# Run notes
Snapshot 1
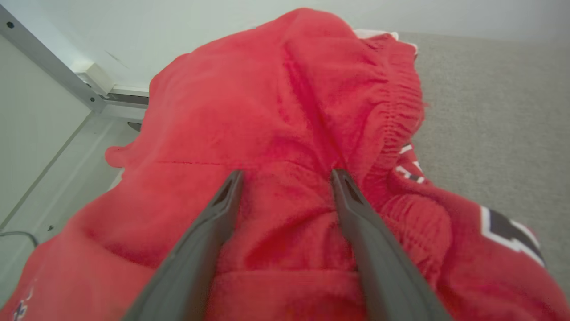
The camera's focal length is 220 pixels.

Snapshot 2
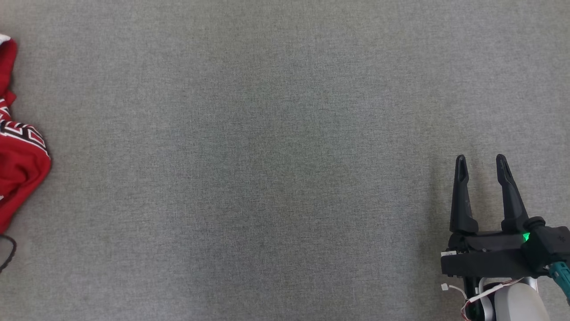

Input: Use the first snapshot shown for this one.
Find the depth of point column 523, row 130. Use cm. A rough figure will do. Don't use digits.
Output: Fourteen centimetres
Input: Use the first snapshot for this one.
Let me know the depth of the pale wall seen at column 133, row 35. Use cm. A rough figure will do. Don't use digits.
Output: Forty-five centimetres
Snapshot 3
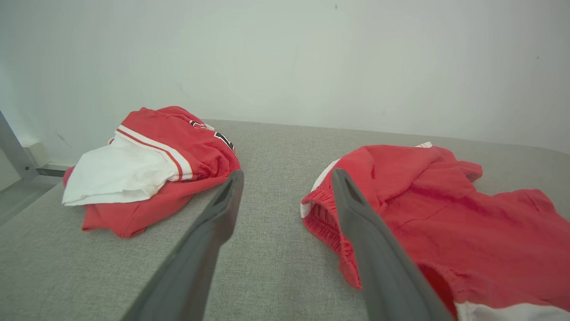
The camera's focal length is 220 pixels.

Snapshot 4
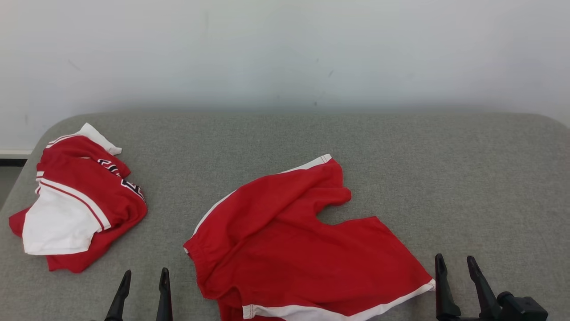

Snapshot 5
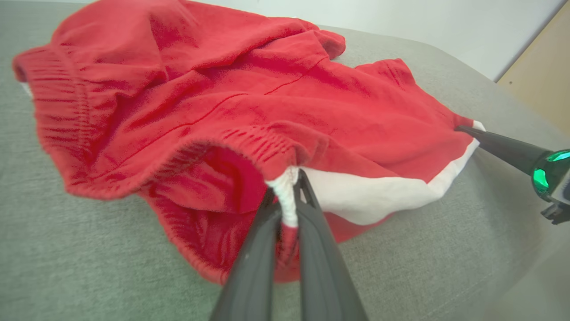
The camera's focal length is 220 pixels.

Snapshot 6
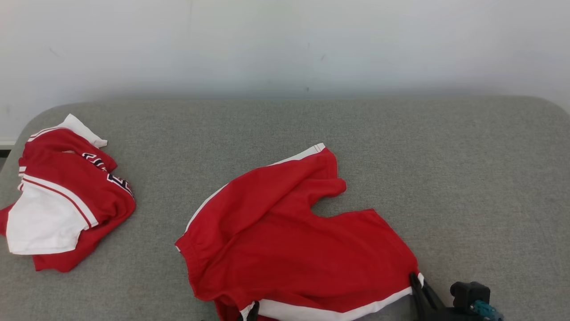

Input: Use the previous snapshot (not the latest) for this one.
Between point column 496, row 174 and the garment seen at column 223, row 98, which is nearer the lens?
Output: The garment seen at column 223, row 98
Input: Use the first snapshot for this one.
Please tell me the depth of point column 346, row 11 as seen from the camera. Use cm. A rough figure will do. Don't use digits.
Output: Thirty-two centimetres
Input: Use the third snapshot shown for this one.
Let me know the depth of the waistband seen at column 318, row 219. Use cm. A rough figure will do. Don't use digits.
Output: Twenty-two centimetres
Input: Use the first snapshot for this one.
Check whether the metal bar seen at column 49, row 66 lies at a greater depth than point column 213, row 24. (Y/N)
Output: Y
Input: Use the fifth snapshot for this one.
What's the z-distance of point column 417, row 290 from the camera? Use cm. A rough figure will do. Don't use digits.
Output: Thirteen centimetres
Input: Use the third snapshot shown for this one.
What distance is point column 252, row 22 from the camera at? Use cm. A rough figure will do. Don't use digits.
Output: Fifty-three centimetres
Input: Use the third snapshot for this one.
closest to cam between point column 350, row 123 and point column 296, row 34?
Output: Point column 296, row 34
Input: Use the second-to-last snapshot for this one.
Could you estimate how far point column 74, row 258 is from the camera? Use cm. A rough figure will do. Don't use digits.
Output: Nine centimetres
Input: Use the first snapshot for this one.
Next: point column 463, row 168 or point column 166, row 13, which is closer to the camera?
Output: Point column 463, row 168
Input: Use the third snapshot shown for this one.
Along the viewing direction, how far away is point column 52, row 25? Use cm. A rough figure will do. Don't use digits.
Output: Fifty-three centimetres
